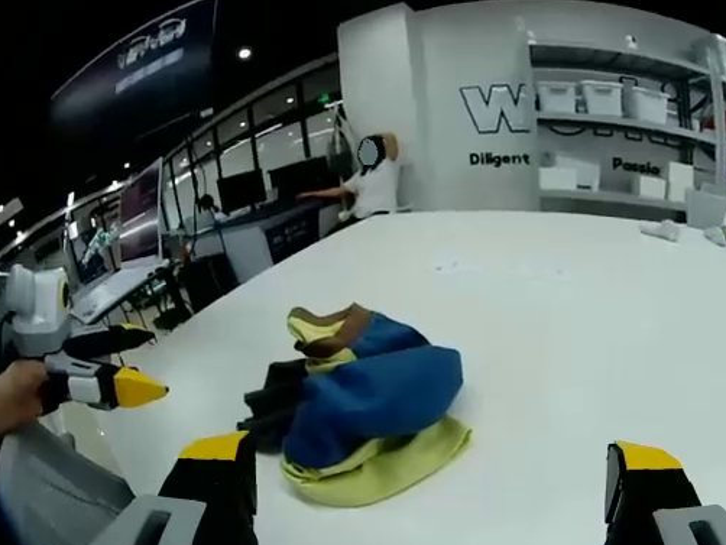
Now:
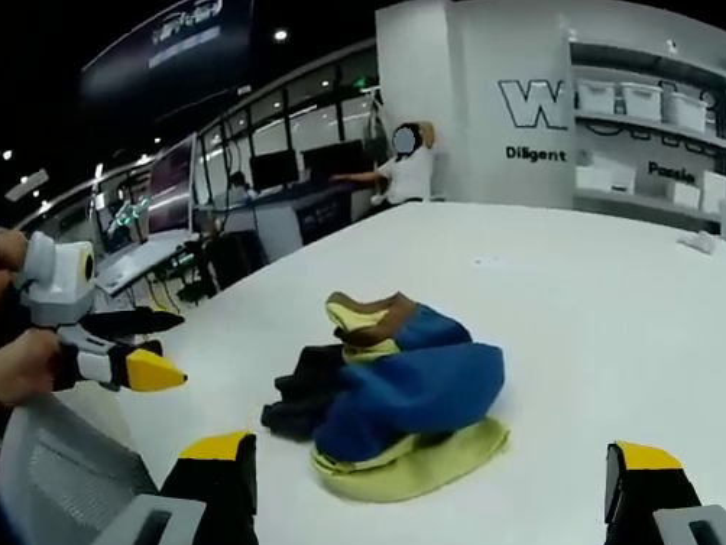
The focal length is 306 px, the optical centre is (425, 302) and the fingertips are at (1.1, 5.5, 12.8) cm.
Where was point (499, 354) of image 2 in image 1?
[456, 356]
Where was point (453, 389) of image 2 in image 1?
[410, 392]
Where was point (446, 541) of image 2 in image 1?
[415, 542]
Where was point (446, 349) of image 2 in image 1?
[400, 354]
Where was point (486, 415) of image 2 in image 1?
[445, 415]
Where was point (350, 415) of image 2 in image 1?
[314, 424]
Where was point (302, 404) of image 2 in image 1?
[270, 417]
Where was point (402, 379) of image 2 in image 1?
[359, 385]
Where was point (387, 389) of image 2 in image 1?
[346, 396]
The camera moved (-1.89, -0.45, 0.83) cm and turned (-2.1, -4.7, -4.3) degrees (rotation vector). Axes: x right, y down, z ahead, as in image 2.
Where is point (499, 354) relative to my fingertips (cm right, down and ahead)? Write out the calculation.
Same point in image 1: (456, 356)
Lens distortion: too large to triangulate
Estimated depth ≈ 25.2 cm
Right of the camera ≈ 6.3 cm
Down from the camera ≈ 4.5 cm
From the fingertips = (right, down, depth) − fingertips = (6.3, 4.5, 25.2) − (1.1, 5.5, 12.8) = (5.2, -1.0, 12.4) cm
Between the fingers? no
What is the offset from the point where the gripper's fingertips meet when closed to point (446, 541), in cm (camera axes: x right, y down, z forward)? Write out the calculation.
Same point in image 1: (415, 542)
Lens distortion: too large to triangulate
Estimated depth ≈ 15.7 cm
Right of the camera ≈ 1.4 cm
Down from the camera ≈ 15.9 cm
From the fingertips = (right, down, depth) − fingertips = (1.4, 15.9, 15.7) − (1.1, 5.5, 12.8) = (0.3, 10.4, 2.9) cm
Between the fingers? no
